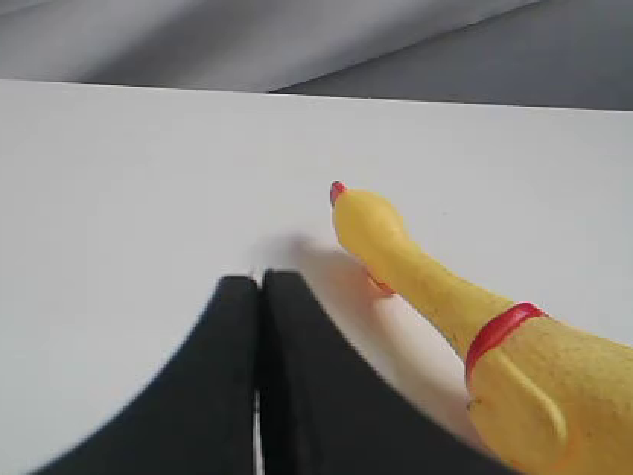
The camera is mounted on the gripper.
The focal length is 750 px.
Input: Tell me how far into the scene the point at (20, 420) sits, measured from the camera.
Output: approximately 0.327 meters
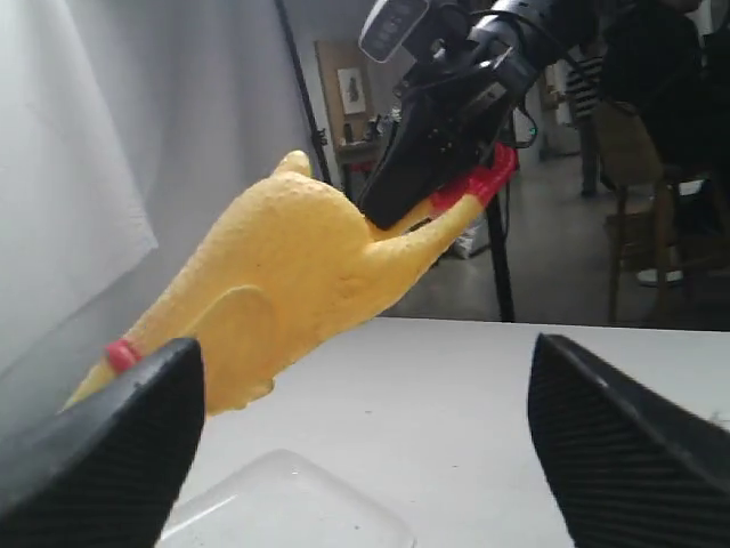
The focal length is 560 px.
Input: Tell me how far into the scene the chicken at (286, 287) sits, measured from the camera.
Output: approximately 0.259 meters
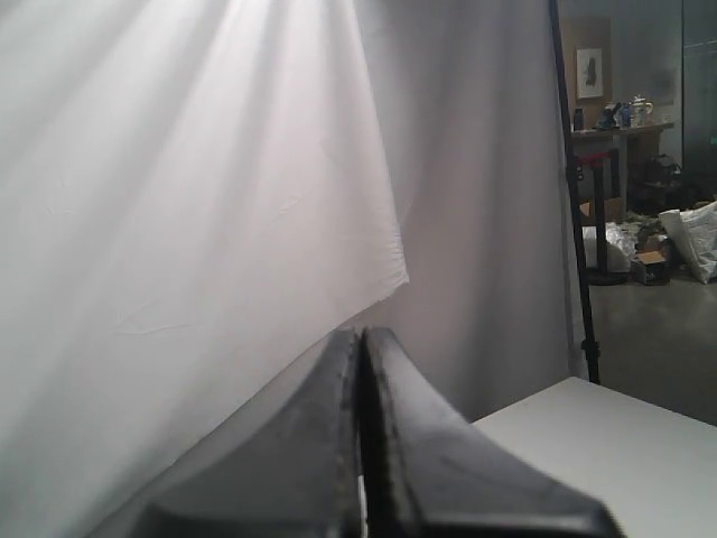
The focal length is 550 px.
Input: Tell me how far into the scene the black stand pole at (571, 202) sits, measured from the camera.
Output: approximately 1.081 meters
